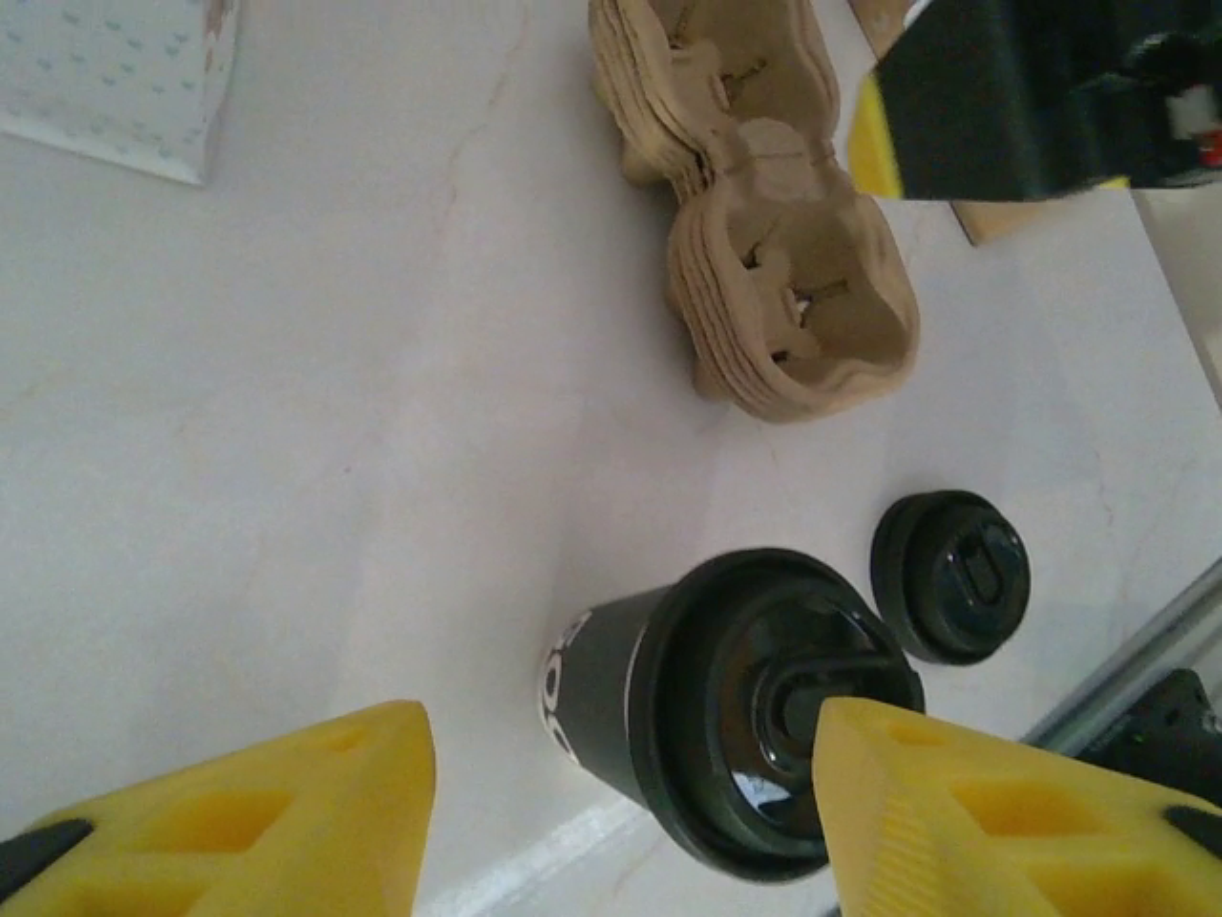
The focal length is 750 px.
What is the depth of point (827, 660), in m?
0.199
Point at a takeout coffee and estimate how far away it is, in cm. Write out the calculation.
Location: (736, 707)
Opposite edges: (646, 809), (838, 573)
Size in pixels = sqrt((838 - 646)**2 + (809 - 573)**2) = 304 px
Physical size ~ 8.2 cm
Depth = focal length * physical size / size in pixels = 750 * 8.2 / 304 = 20.2 cm
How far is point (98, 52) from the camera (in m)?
0.203
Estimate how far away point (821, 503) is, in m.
0.373
